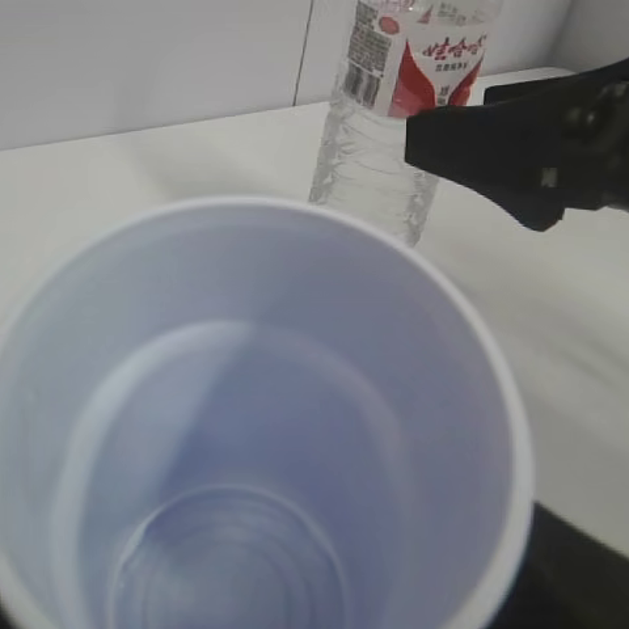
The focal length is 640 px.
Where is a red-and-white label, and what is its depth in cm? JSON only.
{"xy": [410, 66], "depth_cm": 29.3}
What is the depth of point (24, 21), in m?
0.417
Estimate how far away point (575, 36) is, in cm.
71.2
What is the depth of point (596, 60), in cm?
70.4
